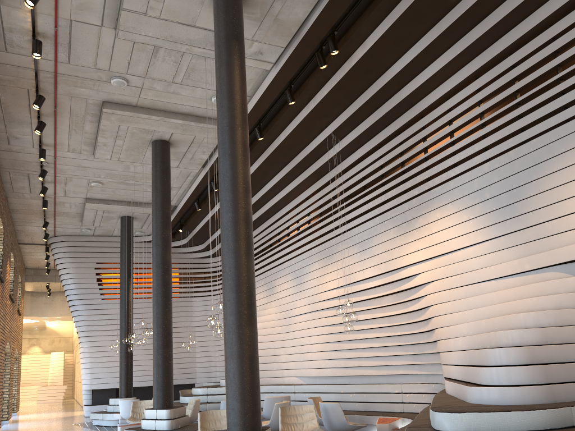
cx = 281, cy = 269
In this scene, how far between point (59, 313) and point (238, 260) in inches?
1008

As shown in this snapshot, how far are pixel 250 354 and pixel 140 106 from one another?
229 inches

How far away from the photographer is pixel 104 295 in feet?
56.4

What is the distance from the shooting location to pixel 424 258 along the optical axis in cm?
779

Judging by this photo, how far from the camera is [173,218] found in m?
15.2

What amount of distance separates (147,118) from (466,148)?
18.5 ft

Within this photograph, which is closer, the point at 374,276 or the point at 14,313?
the point at 374,276

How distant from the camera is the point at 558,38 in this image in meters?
5.82

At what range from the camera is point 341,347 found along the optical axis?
34.0ft

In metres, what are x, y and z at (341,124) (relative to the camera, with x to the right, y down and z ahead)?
(1.07, -2.62, 8.95)

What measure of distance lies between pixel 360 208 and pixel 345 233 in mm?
697

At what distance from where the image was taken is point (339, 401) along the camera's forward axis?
409 inches

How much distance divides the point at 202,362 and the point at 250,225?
12529 millimetres

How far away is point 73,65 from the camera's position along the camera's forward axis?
7731mm

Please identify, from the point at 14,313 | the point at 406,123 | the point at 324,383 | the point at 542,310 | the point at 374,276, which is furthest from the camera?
the point at 14,313

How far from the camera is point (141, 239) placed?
17588 millimetres

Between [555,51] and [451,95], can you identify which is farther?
[451,95]

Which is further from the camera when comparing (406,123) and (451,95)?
(406,123)

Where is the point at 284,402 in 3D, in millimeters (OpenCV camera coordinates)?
(55, 2274, 8457)

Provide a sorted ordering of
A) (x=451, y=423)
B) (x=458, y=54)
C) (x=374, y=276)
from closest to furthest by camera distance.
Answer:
(x=451, y=423), (x=458, y=54), (x=374, y=276)

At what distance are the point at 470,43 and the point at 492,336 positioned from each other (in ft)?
12.7

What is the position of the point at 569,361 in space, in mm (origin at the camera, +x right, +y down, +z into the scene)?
(2787, 899, 4802)

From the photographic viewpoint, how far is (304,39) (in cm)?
709
